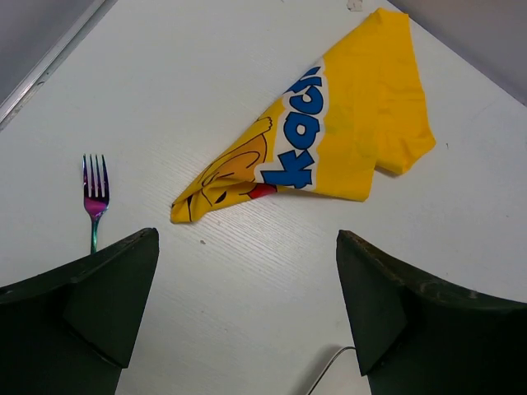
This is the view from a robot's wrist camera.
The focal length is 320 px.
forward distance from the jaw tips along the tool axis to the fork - 14.7 centimetres.
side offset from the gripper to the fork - 17.6 centimetres to the left.
